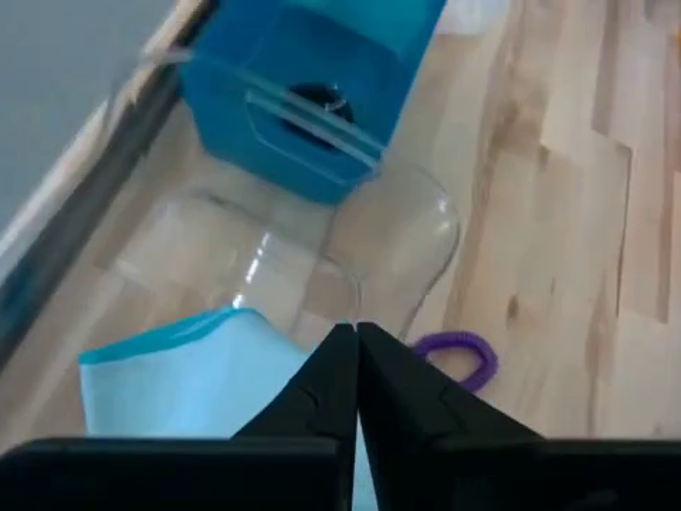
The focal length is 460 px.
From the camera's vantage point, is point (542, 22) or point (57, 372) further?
point (542, 22)

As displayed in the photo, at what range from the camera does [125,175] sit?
0.29 m

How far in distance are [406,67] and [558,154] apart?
0.514 ft

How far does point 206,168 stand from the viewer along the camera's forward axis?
306 millimetres

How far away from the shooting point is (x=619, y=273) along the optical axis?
369mm

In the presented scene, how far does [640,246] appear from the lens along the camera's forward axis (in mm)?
385

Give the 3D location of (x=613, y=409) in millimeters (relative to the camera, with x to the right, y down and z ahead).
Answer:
(187, 106, 323)

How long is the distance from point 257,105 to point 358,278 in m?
0.13

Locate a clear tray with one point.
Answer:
[284, 242]

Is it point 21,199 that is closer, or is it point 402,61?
point 21,199

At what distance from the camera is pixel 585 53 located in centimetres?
45.7

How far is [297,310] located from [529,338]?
0.541 ft

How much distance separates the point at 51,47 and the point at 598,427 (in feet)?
1.49

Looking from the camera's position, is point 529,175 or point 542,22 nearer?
point 529,175

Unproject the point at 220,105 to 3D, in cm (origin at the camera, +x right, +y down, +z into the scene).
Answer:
(-6.5, -8.1, 24.6)

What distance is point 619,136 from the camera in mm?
427

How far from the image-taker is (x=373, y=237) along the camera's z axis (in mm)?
321

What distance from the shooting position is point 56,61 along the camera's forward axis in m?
0.30
